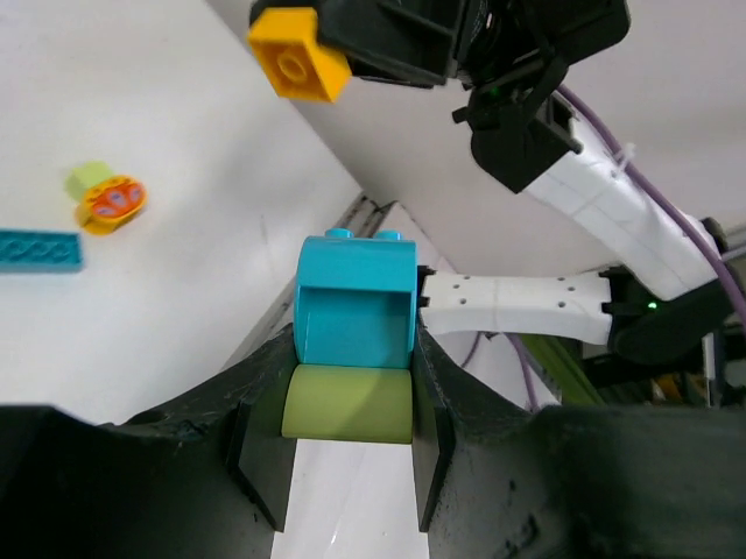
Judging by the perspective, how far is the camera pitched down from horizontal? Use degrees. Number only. 40
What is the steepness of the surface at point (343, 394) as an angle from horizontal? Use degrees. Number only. 44
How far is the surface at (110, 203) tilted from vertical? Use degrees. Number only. 88
